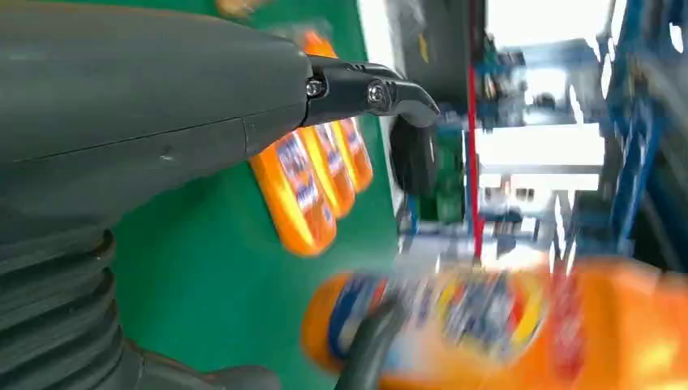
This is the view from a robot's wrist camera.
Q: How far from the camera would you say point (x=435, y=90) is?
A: Looks like 104.4 cm.
